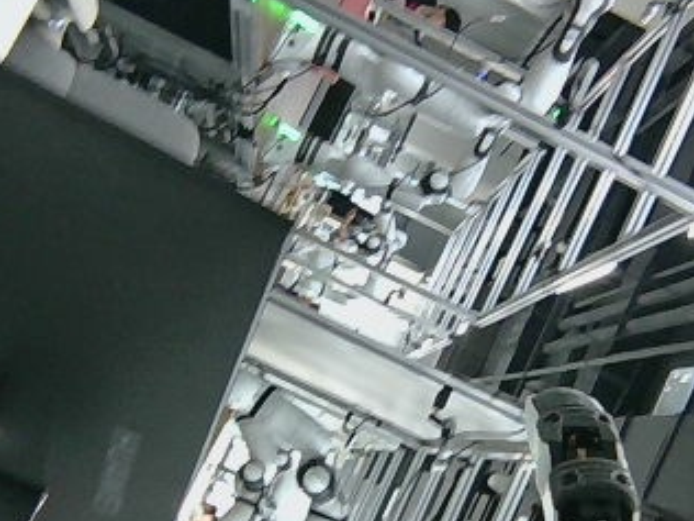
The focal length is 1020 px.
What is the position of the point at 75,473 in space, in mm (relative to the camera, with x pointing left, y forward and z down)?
(184, 687, 144)

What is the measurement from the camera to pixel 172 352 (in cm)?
58.7

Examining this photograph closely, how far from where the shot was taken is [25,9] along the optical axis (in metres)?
1.157

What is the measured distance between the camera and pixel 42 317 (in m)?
0.606

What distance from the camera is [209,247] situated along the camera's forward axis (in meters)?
0.534

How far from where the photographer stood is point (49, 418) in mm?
661

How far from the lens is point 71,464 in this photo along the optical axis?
2.237 feet

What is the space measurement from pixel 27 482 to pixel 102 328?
174 mm

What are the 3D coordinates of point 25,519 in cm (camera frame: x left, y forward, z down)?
(21.0, 65.9, 16.9)

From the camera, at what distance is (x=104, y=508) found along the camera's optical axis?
700 mm

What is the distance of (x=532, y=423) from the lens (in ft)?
0.708

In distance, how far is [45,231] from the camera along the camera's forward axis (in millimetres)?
566

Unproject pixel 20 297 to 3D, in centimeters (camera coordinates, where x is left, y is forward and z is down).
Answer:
(19.0, 60.3, 2.2)
